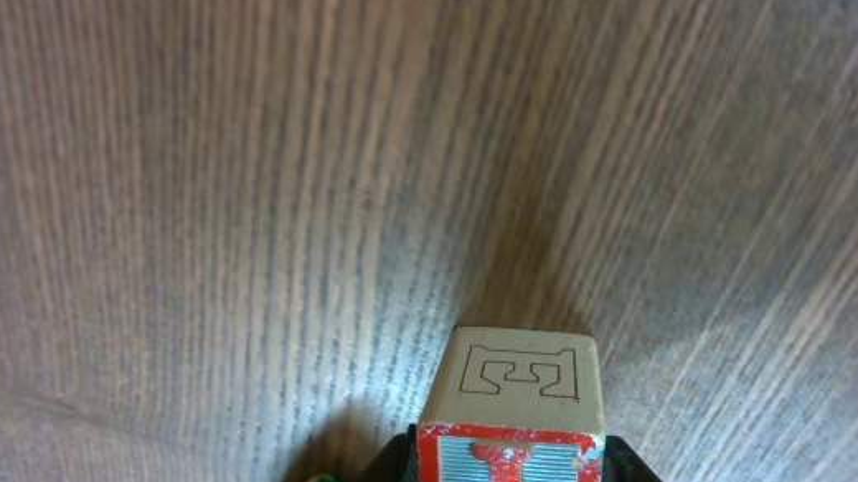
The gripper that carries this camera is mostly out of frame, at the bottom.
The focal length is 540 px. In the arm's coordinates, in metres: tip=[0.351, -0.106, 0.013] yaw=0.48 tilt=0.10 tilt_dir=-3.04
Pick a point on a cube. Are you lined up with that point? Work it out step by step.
Cube: pixel (512, 433)
Where the gripper would land: (508, 460)
Gap right in the picture ≈ 0.001 m
Gap up in the picture ≈ 0.012 m
Picture right, in the arm's axes = (cos(yaw), sin(yaw)) = (cos(0.48), sin(0.48)) = (0.887, 0.462)
Picture up, in the arm's axes = (-sin(yaw), cos(yaw)) = (-0.462, 0.887)
Move = gap right * picture right + gap up * picture up = 0.001 * (0.887, 0.462) + 0.012 * (-0.462, 0.887) = (-0.005, 0.011) m
Goal = tip + move = (0.351, -0.106) + (-0.005, 0.011) = (0.346, -0.095) m
Distance to move = sqrt((-0.005)^2 + 0.011^2) = 0.012 m
Lined up (within 0.02 m)? 0.012 < 0.02, so yes
